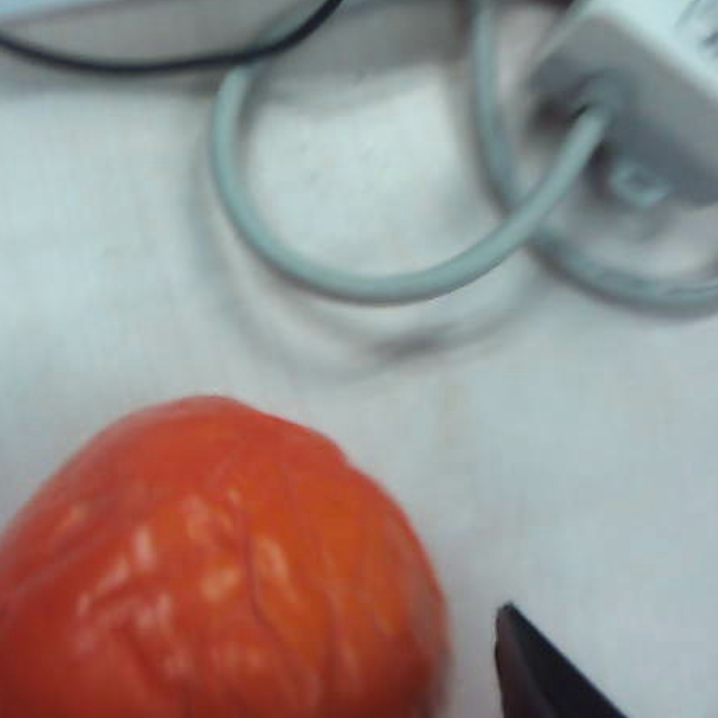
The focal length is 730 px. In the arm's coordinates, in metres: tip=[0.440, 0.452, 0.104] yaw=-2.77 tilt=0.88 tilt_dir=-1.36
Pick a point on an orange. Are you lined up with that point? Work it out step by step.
Orange: pixel (200, 565)
Where the gripper would land if lowered vertically: (213, 614)
Gap right in the picture ≈ -0.002 m
Gap up in the picture ≈ 0.005 m
Picture right, in the arm's axes = (cos(yaw), sin(yaw)) = (cos(-2.77), sin(-2.77)) = (-0.932, -0.363)
Picture up, in the arm's axes = (-sin(yaw), cos(yaw)) = (0.363, -0.932)
Move = gap right · picture right + gap up · picture up = -0.002 · (-0.932, -0.363) + 0.005 · (0.363, -0.932) = (0.004, -0.004) m
Target = tip + move = (0.440, 0.452) + (0.004, -0.004) = (0.444, 0.448) m
Length of the move = √(0.004² + (-0.004)²) = 0.006 m
Lined up (within 0.02 m)? 0.006 < 0.02, so yes
